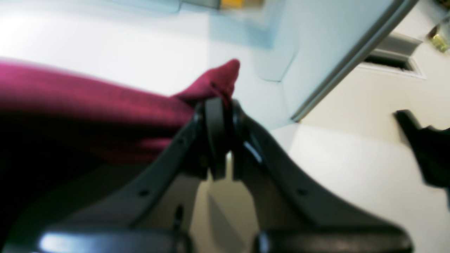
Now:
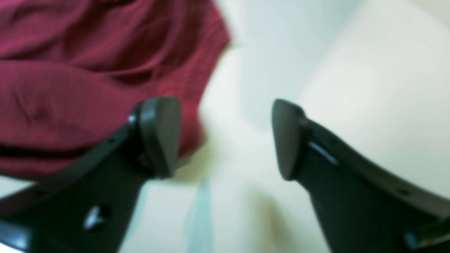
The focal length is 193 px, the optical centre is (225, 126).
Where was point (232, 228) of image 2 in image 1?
out of view
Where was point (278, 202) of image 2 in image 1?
out of view
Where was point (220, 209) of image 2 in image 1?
out of view
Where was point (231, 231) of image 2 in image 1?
out of view
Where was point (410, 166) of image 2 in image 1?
out of view
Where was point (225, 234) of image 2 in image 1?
out of view
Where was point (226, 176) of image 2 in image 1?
out of view
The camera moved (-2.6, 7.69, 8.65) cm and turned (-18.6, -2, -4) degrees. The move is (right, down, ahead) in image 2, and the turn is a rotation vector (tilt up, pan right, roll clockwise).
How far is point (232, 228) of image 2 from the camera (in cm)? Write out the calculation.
In image 1: out of view, so can't triangulate
Depth by eye ≈ 18.8 cm
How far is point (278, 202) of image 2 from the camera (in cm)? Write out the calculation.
In image 1: out of view, so can't triangulate
Depth by eye ≈ 19.9 cm
